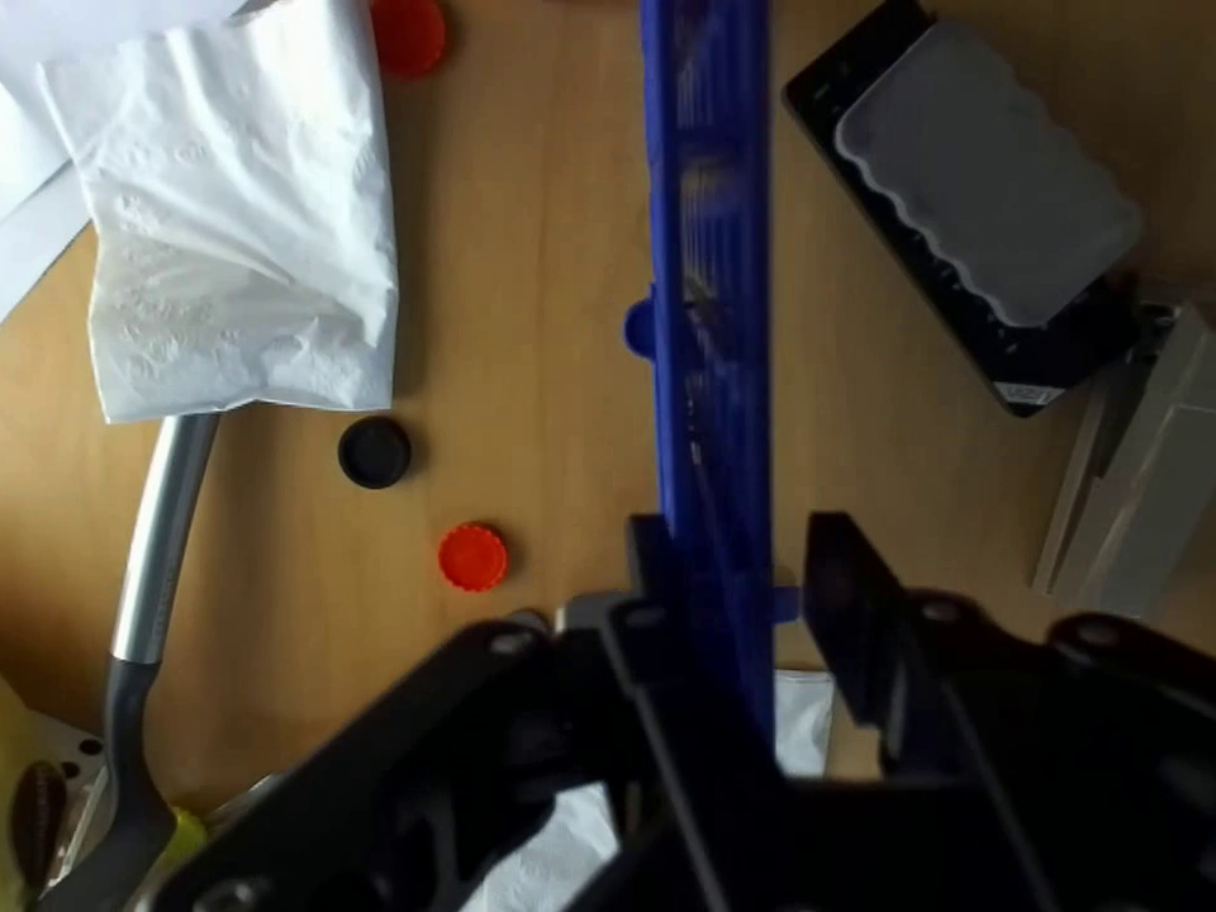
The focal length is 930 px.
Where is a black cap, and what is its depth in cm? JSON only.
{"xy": [374, 452], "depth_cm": 39.4}
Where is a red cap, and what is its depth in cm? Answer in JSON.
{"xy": [473, 557], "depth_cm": 40.7}
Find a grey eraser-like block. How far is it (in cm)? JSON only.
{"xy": [991, 177], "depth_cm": 32.3}
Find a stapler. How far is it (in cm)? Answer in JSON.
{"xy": [1167, 457], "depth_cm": 33.7}
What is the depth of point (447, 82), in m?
0.363
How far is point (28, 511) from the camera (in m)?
0.421
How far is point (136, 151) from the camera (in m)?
0.371
